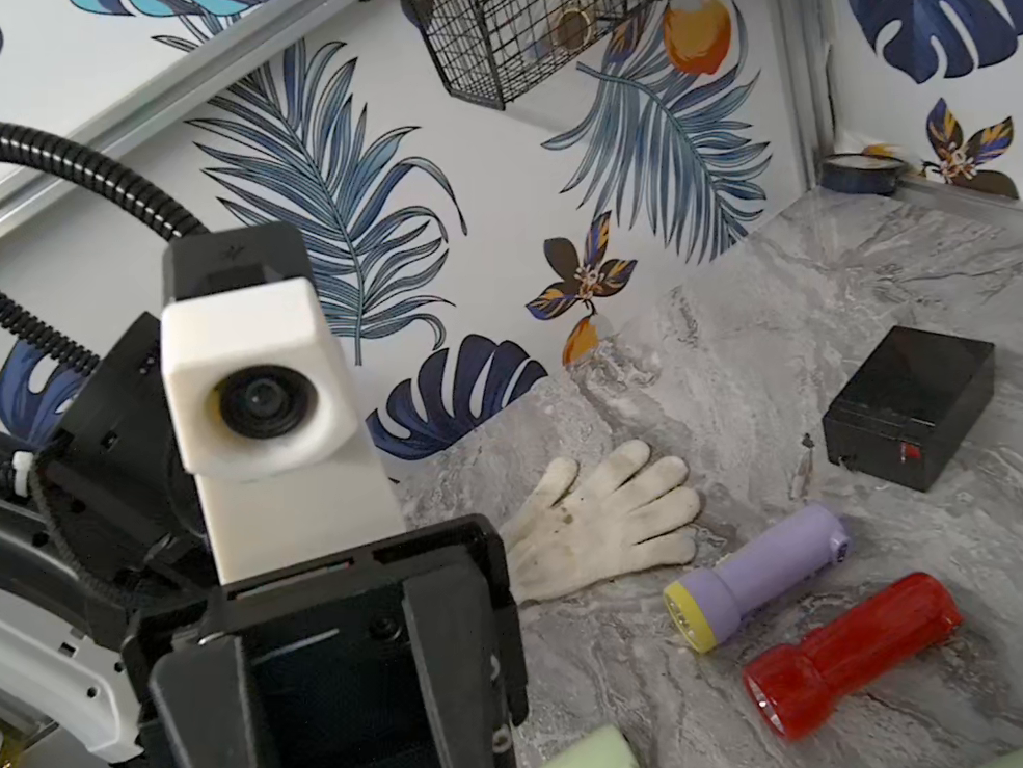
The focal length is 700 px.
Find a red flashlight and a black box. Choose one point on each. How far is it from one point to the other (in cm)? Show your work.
Red flashlight: pixel (801, 677), depth ≈ 39.5 cm
Black box: pixel (912, 399), depth ≈ 47.4 cm
Offset across the image ≈ 18.8 cm
Depth offset = 47.4 − 39.5 = 7.9 cm
Total distance = √(offset across the image² + depth offset²) = √(18.8² + 7.9²) = 20.4 cm
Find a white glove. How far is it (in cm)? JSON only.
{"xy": [593, 533], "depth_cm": 57.3}
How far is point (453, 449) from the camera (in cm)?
74.7
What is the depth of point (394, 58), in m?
0.628
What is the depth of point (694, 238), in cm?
82.5
